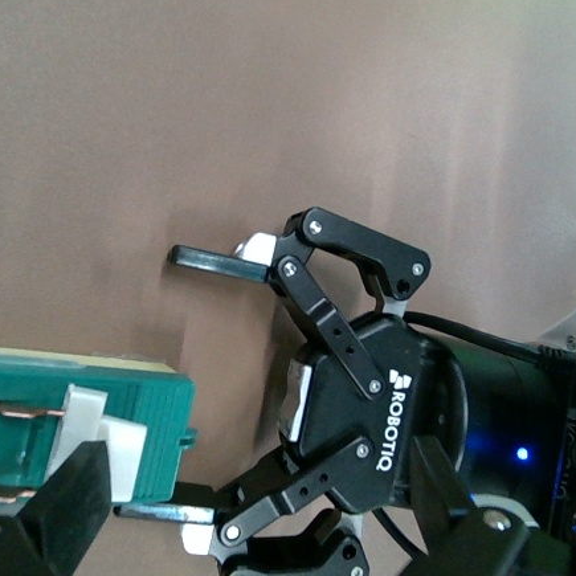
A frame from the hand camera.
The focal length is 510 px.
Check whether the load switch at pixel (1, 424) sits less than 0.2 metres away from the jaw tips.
Yes
